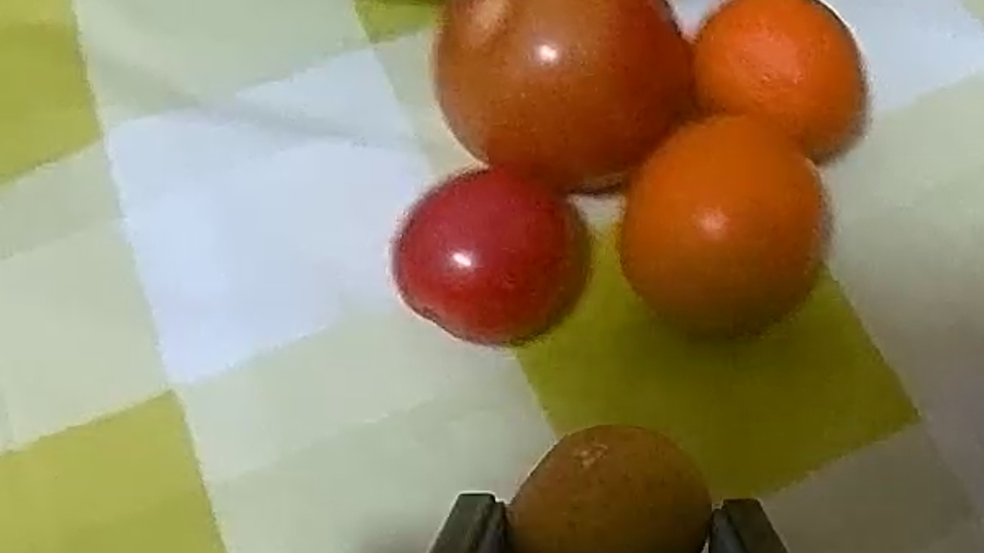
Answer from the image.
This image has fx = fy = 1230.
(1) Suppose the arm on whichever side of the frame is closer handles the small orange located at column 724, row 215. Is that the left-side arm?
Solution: no
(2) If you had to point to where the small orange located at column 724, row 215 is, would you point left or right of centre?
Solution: right
